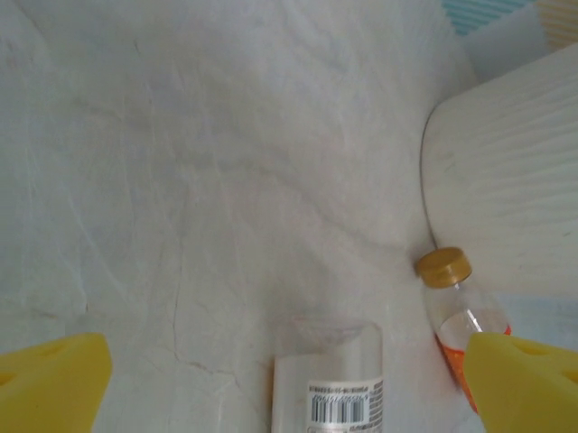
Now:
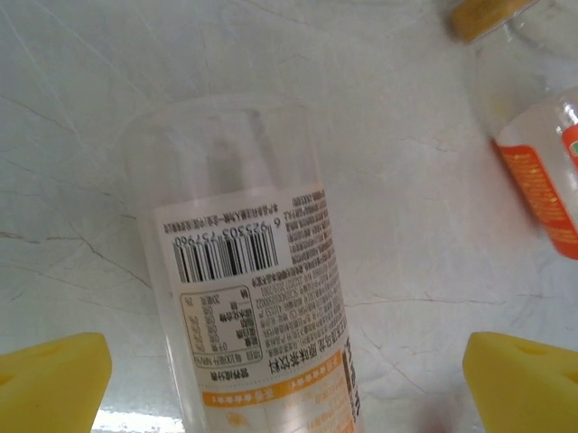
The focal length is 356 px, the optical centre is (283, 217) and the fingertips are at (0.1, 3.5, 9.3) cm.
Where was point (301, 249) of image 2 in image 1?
[374, 413]
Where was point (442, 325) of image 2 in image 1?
out of view
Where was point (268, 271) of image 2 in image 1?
[358, 424]
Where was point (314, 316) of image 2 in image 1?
out of view
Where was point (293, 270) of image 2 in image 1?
[369, 425]
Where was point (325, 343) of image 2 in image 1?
out of view
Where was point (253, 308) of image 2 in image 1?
out of view
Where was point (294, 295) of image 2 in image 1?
out of view
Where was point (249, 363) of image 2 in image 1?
out of view
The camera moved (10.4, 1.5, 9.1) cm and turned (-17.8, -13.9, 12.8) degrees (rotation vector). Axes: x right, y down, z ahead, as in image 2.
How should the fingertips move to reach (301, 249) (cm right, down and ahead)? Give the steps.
Match in image 1: (374, 413)
Lens distortion: small
Without the rotation = (374, 413) rotated by (17.8, 13.9, -12.8) degrees = (489, 266)
Disparity in x = 489 - 301 = 188 px
Pixels from centre = 489 - 283 = 206 px
Depth = (focal length × move right - pixels from centre × move ahead) / disparity = (356 × 10.4 - 206 × 9.1) / 188 = (3702.4 - 1874.6) / 188 = 1827.8 / 188 = 9.7 cm
Right of the camera = (x - centre x) × depth / focal length = (301 - 283) × 9.7 / 356 = 0.5 cm
Down from the camera = (y - centre y) × depth / focal length = (249 - 217) × 9.7 / 356 = 0.9 cm
Offset = (right, down, depth) - fingertips = (0.5, 0.9, 9.7) - (0.1, 3.5, 9.3) = (0.4, -2.6, 0.4) cm
Would the fingertips close on that exact spot? no
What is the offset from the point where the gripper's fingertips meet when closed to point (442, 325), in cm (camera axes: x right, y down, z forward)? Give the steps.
Match in image 1: out of view, so can't triangulate
Depth by eye ≈ 19.2 cm
Right of the camera = (x - centre x) × depth / focal length = (442 - 283) × 19.2 / 356 = 8.6 cm
Down from the camera = (y - centre y) × depth / focal length = (325 - 217) × 19.2 / 356 = 5.8 cm
Offset = (right, down, depth) - fingertips = (8.6, 5.8, 19.2) - (0.1, 3.5, 9.3) = (8.5, 2.3, 9.9) cm
Would the fingertips close on that exact spot? no
